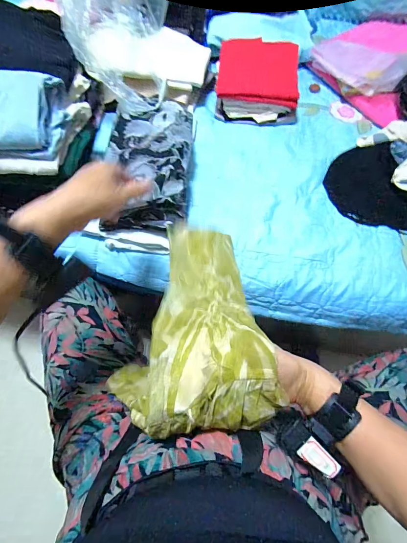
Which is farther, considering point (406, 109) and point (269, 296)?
point (406, 109)

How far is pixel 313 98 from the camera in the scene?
0.778 metres

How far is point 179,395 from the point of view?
12.30 inches

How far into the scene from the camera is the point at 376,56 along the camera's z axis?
0.779m

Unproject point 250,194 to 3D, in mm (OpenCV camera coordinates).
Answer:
(102, -167, 656)

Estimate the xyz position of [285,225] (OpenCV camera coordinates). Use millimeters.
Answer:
(168, -94, 617)

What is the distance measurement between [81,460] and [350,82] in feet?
3.144

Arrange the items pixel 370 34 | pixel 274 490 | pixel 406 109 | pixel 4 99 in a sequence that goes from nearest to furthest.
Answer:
pixel 274 490 → pixel 4 99 → pixel 406 109 → pixel 370 34

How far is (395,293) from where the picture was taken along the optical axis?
569 millimetres

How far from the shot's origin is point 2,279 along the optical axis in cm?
27.4

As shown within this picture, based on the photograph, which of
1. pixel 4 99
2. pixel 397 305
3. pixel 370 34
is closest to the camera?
pixel 4 99

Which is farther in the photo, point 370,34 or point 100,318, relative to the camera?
point 370,34

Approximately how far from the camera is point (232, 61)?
0.726 metres

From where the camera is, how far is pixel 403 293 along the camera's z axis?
568mm

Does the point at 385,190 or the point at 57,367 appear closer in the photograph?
the point at 57,367

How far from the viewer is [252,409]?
1.068 ft

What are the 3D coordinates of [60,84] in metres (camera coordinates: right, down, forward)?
(-0.257, -0.336, 0.540)

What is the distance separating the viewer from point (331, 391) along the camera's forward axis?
1.103ft

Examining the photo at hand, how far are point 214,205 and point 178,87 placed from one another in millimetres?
311

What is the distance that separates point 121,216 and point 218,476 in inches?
16.60

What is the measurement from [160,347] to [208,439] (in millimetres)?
118

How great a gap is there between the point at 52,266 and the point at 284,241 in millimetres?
432

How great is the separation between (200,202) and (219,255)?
0.191 m
